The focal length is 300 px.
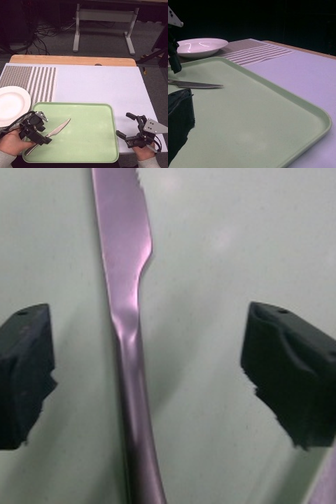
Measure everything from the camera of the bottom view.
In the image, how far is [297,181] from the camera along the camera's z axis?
0.158 metres

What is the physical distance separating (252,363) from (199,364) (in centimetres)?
3.8

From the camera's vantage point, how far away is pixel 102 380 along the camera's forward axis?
11.9 cm

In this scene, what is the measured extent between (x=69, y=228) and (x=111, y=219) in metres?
0.018

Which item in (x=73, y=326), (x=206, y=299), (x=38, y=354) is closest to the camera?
(x=38, y=354)

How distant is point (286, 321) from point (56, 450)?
0.091 meters

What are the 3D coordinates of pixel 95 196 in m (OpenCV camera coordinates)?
(-0.029, -0.057, 0.120)

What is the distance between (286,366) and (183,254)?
7.0cm

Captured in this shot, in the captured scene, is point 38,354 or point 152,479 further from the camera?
point 152,479

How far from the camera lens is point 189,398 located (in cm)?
13.2

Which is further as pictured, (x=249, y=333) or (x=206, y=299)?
(x=206, y=299)

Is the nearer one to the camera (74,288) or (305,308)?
(74,288)

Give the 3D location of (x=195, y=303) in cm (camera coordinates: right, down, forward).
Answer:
(1.1, -1.4, 13.5)

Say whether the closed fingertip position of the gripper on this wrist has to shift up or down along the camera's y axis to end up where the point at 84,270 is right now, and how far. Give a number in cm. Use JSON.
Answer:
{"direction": "up", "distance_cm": 2.8}

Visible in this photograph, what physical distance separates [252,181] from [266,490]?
0.469 ft

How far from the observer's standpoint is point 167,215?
132 millimetres

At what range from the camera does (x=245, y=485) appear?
0.141 m

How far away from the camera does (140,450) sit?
12.1 centimetres

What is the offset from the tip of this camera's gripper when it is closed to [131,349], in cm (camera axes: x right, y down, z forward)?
(-1.0, 0.3, 1.1)

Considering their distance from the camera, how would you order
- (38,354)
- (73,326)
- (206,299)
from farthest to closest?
(206,299) → (73,326) → (38,354)

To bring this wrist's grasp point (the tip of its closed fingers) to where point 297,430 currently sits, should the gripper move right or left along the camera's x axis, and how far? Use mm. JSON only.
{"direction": "right", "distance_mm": 38}

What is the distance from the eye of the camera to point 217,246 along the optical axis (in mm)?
140

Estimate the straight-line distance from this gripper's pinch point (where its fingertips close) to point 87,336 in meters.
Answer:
0.027

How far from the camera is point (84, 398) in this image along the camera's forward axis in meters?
0.116

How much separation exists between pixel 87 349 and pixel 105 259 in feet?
0.121

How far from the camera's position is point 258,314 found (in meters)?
0.098

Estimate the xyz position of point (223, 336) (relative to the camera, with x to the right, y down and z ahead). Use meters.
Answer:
(0.024, 0.000, 0.139)
